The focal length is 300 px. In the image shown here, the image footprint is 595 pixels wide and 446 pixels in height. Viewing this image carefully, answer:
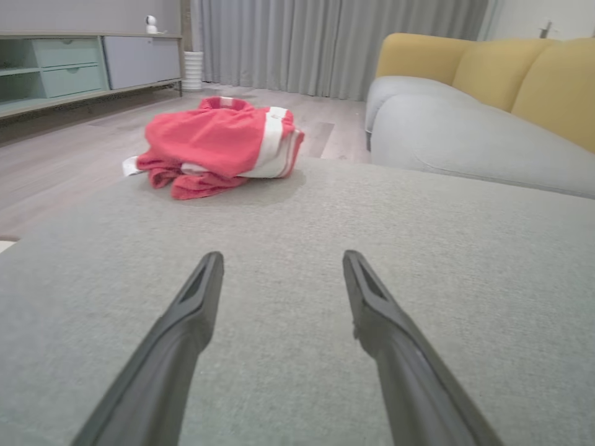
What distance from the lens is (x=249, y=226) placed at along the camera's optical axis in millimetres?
290

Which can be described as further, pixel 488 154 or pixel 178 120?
pixel 488 154

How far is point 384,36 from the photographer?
331.5cm

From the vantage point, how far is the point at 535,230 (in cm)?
32.0

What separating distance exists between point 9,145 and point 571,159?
227.4 cm

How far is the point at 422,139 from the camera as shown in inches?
31.15

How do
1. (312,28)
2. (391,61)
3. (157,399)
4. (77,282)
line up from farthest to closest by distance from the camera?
(312,28) → (391,61) → (77,282) → (157,399)

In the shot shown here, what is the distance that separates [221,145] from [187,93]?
315.8cm

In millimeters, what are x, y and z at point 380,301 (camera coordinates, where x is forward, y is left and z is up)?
(81, -22, -21)

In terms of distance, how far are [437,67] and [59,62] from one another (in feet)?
8.75

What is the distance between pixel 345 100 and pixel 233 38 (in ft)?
4.93

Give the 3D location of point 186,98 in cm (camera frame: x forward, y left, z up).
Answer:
(282.4, 104.2, 116.8)

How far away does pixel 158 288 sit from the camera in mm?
219

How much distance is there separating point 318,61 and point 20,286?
3847mm

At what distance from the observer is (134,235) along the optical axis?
270 millimetres

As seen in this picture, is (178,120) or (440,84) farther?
(440,84)

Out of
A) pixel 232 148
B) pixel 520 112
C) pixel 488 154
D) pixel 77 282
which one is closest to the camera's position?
pixel 77 282

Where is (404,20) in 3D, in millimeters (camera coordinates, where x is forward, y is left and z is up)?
(3219, -1107, 2105)

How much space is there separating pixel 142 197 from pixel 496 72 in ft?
6.87

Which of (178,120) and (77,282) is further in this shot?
(178,120)

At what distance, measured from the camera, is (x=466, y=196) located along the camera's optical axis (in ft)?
1.26

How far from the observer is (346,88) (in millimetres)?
3616

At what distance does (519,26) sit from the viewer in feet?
7.54
